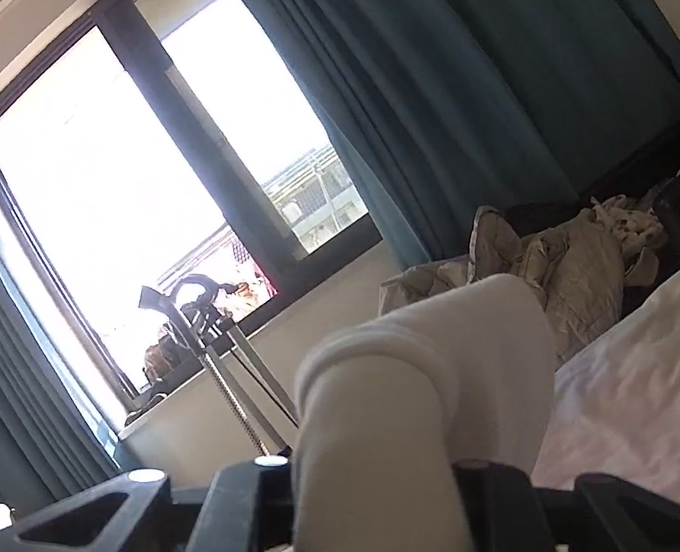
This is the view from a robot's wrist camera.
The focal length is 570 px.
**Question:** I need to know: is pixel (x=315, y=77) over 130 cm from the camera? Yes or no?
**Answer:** Yes

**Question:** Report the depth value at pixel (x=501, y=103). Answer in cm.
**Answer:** I'd say 164 cm.

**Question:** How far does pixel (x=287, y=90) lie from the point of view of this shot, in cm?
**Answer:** About 191 cm from the camera.

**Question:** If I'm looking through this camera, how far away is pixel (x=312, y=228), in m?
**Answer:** The camera is 1.96 m from pixel (x=312, y=228).

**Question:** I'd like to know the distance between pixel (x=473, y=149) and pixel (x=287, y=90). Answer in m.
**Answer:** I'd say 0.68 m.

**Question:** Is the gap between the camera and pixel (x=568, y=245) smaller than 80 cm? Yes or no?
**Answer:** No

